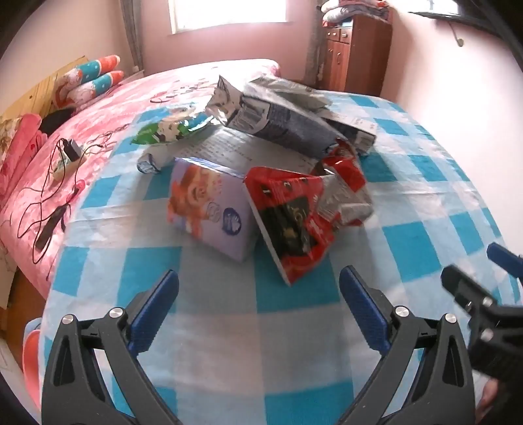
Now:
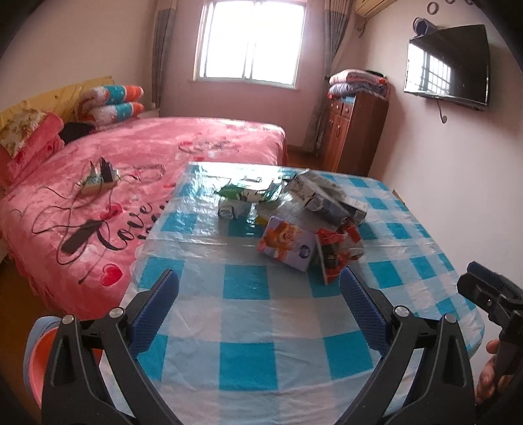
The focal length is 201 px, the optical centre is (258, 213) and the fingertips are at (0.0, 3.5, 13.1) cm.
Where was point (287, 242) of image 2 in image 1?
[200, 205]
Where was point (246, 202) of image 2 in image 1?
[167, 143]
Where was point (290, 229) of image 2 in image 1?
[202, 178]
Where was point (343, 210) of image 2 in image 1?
[331, 130]
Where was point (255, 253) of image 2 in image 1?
[167, 226]
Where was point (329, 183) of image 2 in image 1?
[297, 87]
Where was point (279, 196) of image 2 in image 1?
[211, 121]
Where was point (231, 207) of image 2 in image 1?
[149, 155]
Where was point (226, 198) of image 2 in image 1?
[147, 145]
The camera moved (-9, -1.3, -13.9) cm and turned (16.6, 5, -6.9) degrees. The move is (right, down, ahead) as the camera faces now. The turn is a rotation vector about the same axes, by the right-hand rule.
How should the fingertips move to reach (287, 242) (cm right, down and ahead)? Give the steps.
Match in image 1: (200, 205)
Lens distortion: small
With the camera's turn undone = (200, 205) rotated by (-16.6, -5, 6.9) degrees = (176, 256)
Shift in x = 176 - 287 = -111 px
Pixels from centre = 176 - 258 = -82 px
Depth = (focal length · move right - pixels from centre · move ahead) / shift = (201 · (-9) - (-82) · (-13.9)) / (-111) = (-1809 - 1139.8) / (-111) = -2948.8 / (-111) = 26.6 cm
Right of the camera = (x - centre x) · depth / focal length = (287 - 258) · 26.6 / 201 = 3.8 cm
Down from the camera = (y - centre y) · depth / focal length = (242 - 213) · 26.6 / 201 = 3.8 cm
Offset = (right, down, depth) - fingertips = (3.8, 3.8, 26.6) - (0.0, 3.5, 13.1) = (3.8, 0.3, 13.5) cm
Between the fingers? no
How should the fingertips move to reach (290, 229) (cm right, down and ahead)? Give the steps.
Match in image 1: (202, 178)
Lens distortion: small
With the camera's turn undone = (202, 178) rotated by (-16.6, -5, 6.9) degrees = (185, 229)
Shift in x = 185 - 290 = -105 px
Pixels from centre = 185 - 258 = -73 px
Depth = (focal length · move right - pixels from centre · move ahead) / shift = (201 · (-9) - (-73) · (-13.9)) / (-105) = (-1809 - 1014.7) / (-105) = -2823.7 / (-105) = 26.9 cm
Right of the camera = (x - centre x) · depth / focal length = (290 - 258) · 26.9 / 201 = 4.3 cm
Down from the camera = (y - centre y) · depth / focal length = (229 - 213) · 26.9 / 201 = 2.1 cm
Offset = (right, down, depth) - fingertips = (4.3, 2.1, 26.9) - (0.0, 3.5, 13.1) = (4.3, -1.4, 13.8) cm
Between the fingers? no
